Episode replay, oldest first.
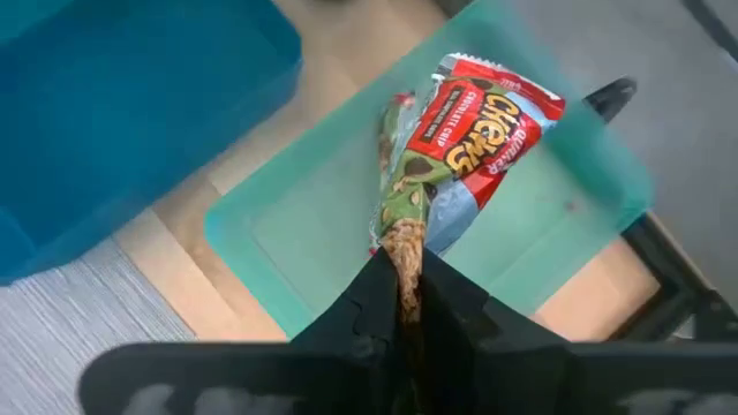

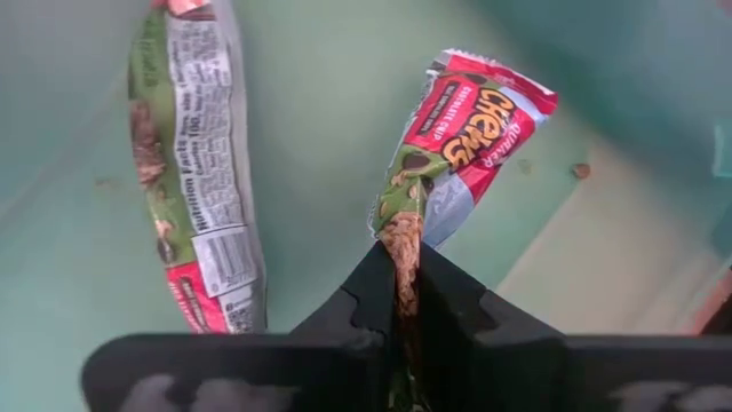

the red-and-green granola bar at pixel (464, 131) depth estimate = 10.1 centimetres
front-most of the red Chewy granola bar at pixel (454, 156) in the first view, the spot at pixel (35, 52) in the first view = The red Chewy granola bar at pixel (454, 156) in the first view
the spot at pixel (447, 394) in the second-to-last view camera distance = 7.2 centimetres
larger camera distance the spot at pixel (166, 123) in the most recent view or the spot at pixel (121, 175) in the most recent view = The spot at pixel (121, 175) in the most recent view
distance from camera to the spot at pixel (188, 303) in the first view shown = 28.3 centimetres
